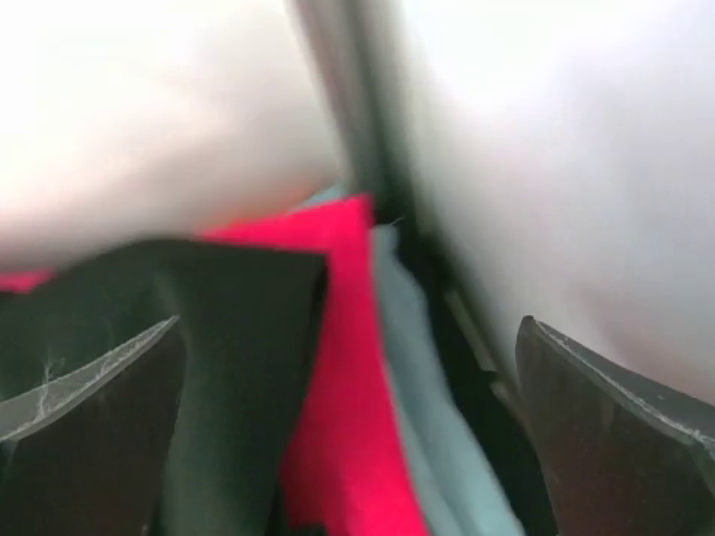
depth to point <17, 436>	8.0 centimeters
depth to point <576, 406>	11.1 centimeters
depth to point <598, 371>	10.6 centimeters
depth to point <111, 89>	21.3 centimeters
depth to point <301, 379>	19.7 centimeters
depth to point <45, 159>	23.1 centimeters
